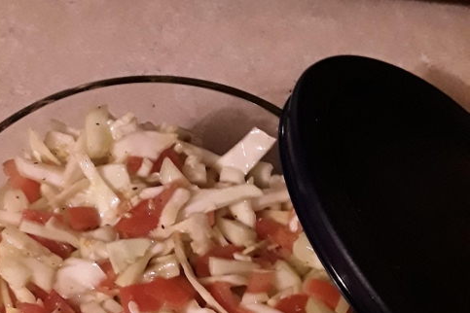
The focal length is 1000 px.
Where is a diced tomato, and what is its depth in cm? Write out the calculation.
Location: (158, 295)
Edge pixels: (122, 298), (195, 291)
Size in pixels = √((195 - 122)² + (298 - 291)²) = 73 px
Actual size ≈ 2.8 cm
Distance = focal length · actual size / size in pixels = 1000 · 2.8 / 73 = 38.4 cm
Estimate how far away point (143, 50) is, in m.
0.490
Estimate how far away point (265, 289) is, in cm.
38.3
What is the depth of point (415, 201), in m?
0.365
